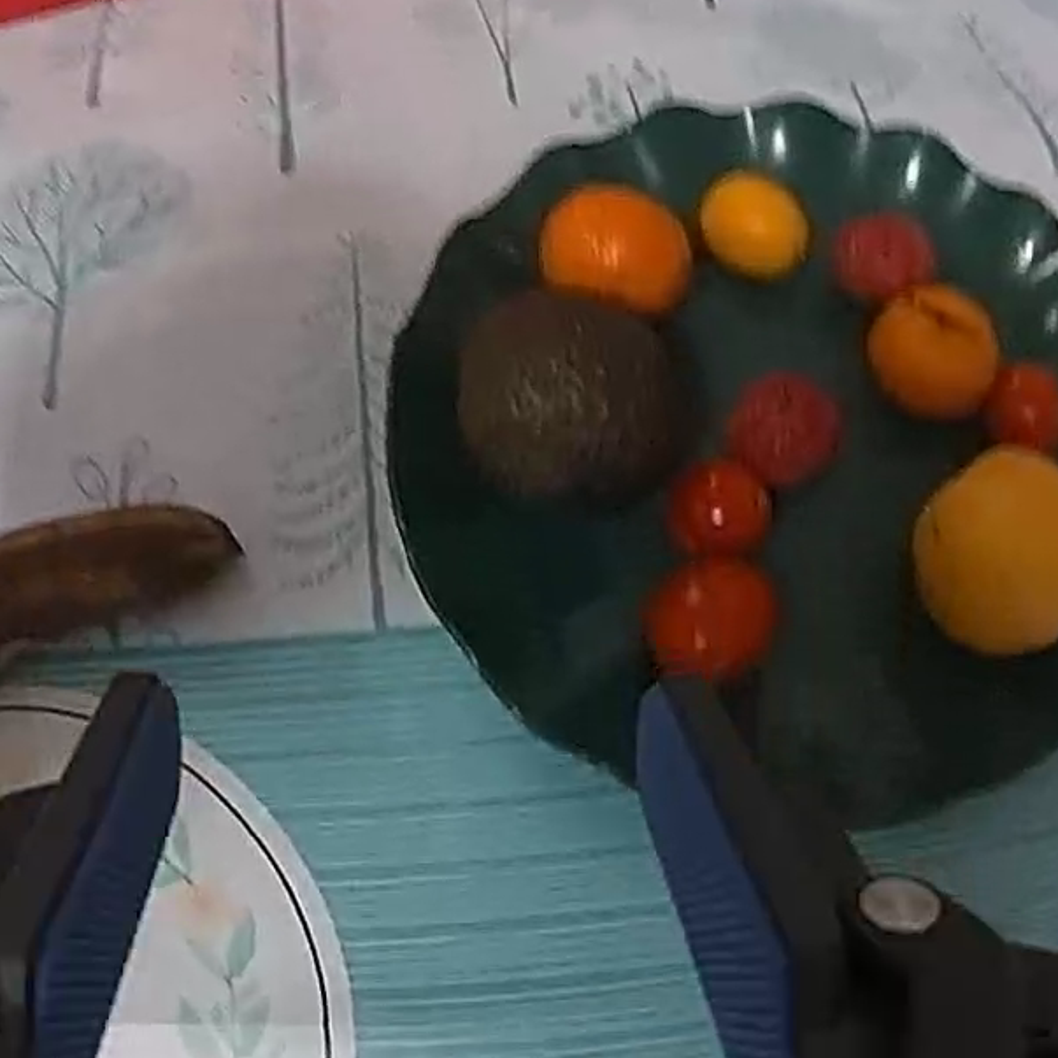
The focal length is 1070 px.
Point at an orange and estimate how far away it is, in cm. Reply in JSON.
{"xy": [613, 243], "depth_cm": 30.2}
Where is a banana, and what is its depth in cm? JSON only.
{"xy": [67, 574], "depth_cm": 28.8}
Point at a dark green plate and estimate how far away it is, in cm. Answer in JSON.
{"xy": [865, 709], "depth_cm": 25.8}
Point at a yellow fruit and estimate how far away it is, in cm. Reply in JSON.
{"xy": [1002, 543], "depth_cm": 23.5}
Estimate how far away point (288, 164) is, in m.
0.398
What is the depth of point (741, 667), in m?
0.256
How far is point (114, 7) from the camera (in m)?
0.470
